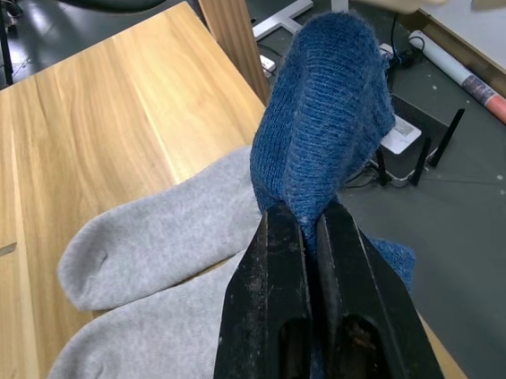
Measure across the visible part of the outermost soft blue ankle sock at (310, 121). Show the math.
Real size ≈ 3.3 cm
Edge pixels: (270, 98), (370, 157)
Size in pixels = √((370 − 270)² + (157 − 98)²) = 116 px
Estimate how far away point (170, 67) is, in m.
0.387
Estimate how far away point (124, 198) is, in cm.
30.1
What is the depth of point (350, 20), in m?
0.081
